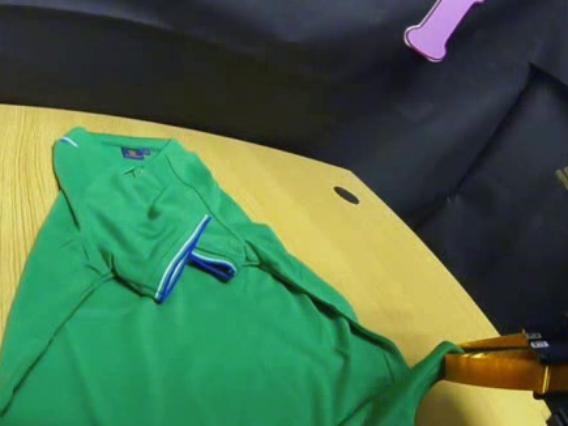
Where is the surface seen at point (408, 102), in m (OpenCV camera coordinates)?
(0.267, -0.272, 0.835)

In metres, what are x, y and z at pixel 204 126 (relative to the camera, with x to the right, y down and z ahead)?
(-0.125, -0.170, 0.688)

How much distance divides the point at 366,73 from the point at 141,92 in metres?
0.404

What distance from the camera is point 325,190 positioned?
670 millimetres

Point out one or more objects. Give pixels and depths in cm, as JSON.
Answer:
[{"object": "green polo shirt", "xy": [184, 369], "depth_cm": 22.1}]

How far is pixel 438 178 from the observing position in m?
1.058

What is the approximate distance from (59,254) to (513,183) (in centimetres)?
96.9

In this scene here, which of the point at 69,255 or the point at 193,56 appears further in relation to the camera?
the point at 193,56

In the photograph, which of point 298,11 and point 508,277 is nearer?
point 298,11

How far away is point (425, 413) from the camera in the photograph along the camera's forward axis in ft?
0.964

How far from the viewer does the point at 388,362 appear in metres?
0.318

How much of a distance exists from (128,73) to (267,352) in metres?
0.502

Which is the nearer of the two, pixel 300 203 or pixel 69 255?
pixel 69 255

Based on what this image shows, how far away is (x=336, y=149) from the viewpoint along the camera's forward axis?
0.851 metres

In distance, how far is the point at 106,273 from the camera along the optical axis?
10.09 inches

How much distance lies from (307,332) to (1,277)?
22.5 centimetres

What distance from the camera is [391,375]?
304 mm

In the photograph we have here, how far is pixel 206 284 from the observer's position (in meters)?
0.300
